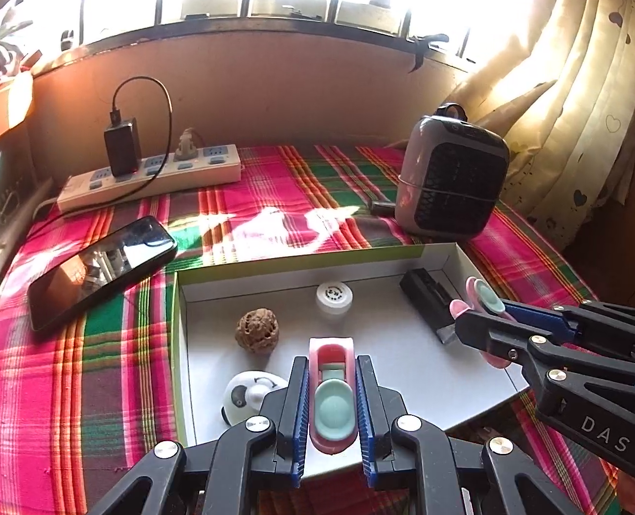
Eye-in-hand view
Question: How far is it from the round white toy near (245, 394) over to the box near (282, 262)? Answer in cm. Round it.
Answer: Estimated: 10 cm.

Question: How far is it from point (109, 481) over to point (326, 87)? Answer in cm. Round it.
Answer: Estimated: 56 cm.

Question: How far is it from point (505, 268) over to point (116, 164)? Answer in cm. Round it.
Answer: Estimated: 49 cm.

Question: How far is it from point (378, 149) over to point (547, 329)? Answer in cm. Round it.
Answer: Estimated: 47 cm.

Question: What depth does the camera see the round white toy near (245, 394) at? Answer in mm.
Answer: Looks like 150 mm.

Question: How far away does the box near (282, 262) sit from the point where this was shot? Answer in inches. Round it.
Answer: About 9 in.

